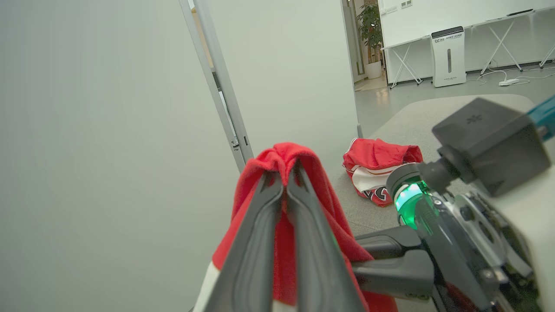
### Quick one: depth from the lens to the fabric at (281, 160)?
92 mm

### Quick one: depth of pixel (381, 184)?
450 mm

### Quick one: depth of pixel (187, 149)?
633 mm

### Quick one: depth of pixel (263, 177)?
90 mm

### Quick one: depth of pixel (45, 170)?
414 mm

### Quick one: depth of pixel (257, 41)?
797 mm

